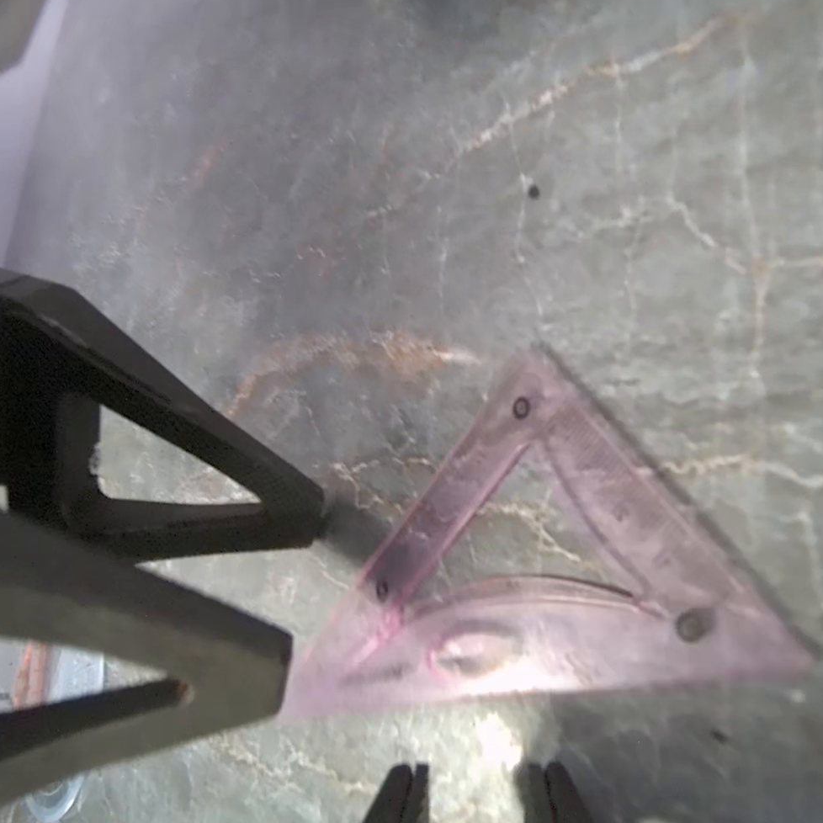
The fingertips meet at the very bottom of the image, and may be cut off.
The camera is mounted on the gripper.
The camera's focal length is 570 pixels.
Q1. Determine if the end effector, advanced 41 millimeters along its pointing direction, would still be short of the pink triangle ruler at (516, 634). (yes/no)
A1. no

